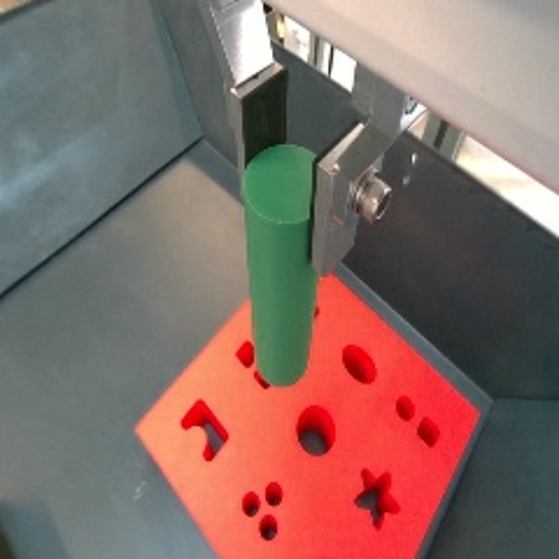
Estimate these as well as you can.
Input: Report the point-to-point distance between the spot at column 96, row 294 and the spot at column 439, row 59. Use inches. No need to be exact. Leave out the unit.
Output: 18
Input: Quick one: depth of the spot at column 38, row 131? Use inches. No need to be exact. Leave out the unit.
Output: 18
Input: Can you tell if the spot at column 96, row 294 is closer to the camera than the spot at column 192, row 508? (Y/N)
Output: N
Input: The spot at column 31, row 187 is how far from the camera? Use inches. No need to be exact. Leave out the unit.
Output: 18
